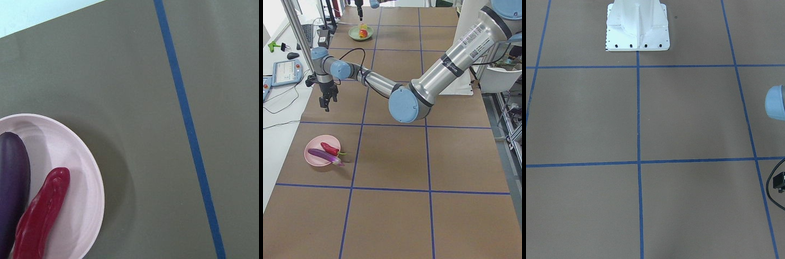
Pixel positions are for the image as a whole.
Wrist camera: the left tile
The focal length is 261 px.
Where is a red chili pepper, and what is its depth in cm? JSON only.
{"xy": [40, 219], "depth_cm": 30.9}
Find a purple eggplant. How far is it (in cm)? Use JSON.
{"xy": [4, 197], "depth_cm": 30.7}
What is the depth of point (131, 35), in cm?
31.7
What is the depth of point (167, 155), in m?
0.312
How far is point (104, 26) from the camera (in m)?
0.323
